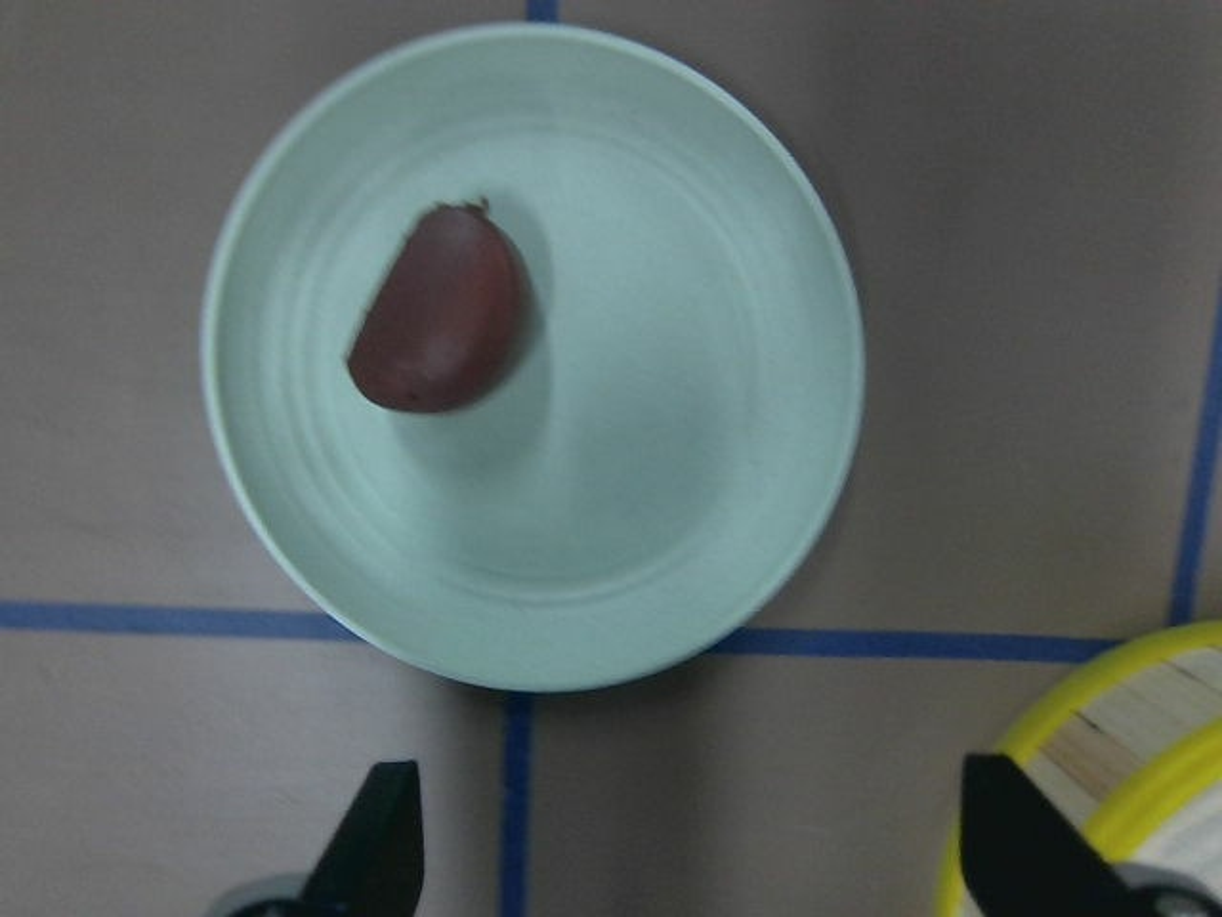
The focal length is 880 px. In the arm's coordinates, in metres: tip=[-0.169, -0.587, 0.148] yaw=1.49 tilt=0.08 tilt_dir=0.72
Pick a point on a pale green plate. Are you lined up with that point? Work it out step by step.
Pale green plate: pixel (566, 533)
Spot straight below the gripper: (629, 563)
Gap right in the image ≈ -0.022 m
Gap up in the image ≈ 0.010 m
Image right, in the arm's axes = (cos(yaw), sin(yaw)) = (cos(1.49), sin(1.49)) = (0.081, 0.997)
Image up, in the arm's axes = (-sin(yaw), cos(yaw)) = (-0.997, 0.081)
Move = gap right · image right + gap up · image up = -0.022 · (0.081, 0.997) + 0.010 · (-0.997, 0.081) = (-0.012, -0.021) m
New position = tip + move = (-0.169, -0.587) + (-0.012, -0.021) = (-0.181, -0.608) m
Length of the move = √((-0.012)² + (-0.021)²) = 0.024 m
Lined up (within 0.02 m)? 0.024 ≥ 0.02, so no
